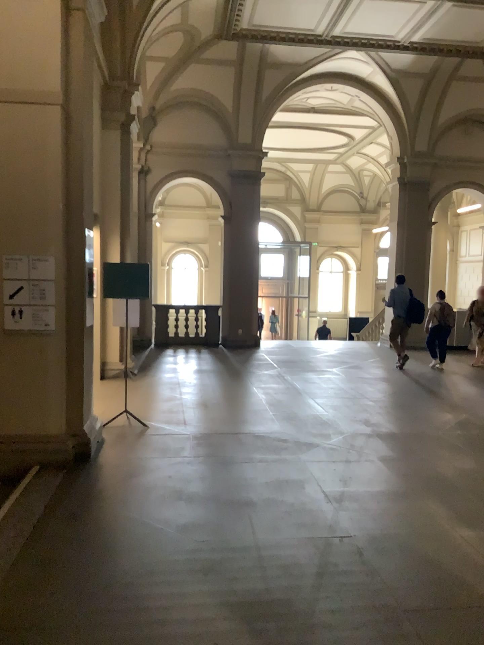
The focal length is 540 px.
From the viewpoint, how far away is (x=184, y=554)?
3.20m

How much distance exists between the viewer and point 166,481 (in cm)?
434

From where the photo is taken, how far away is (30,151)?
462 cm

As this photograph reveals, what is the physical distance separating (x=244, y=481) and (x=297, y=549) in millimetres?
1123

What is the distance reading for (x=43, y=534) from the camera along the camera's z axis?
11.3 ft

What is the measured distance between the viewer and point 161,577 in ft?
9.68

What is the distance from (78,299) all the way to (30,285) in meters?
0.42

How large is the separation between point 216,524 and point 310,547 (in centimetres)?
65

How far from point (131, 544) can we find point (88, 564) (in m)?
0.31

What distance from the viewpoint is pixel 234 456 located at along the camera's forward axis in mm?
4988

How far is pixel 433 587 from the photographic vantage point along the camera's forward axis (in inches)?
116

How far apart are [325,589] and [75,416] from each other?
2.86 m

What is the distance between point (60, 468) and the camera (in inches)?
180

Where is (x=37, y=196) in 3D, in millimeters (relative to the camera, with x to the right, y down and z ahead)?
(-1739, -1018, 4621)

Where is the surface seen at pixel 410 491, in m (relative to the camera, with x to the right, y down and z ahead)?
(1.35, 1.39, 4.27)

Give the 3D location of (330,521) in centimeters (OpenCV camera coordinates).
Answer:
(61, 141, 370)

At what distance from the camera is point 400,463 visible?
4883 mm
